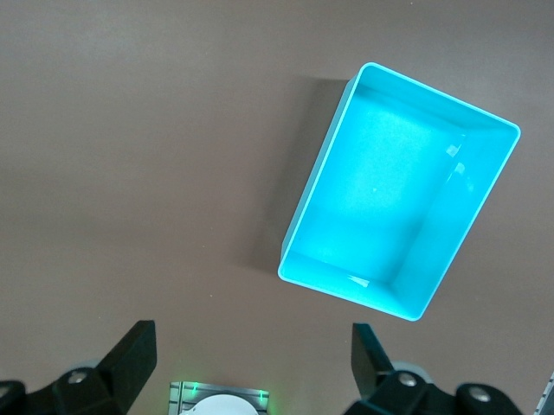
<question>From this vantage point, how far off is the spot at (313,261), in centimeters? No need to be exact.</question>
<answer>Around 59 centimeters.</answer>
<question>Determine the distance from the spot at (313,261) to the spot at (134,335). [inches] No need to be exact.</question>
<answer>Around 19 inches.</answer>
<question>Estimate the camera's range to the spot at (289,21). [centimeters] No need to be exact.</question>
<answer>Around 49 centimeters.</answer>
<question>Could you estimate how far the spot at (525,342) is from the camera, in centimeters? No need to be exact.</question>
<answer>Around 66 centimeters.</answer>
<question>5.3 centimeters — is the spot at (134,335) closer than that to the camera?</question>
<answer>No.</answer>
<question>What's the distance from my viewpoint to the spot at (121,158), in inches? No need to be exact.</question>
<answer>Around 21 inches.</answer>
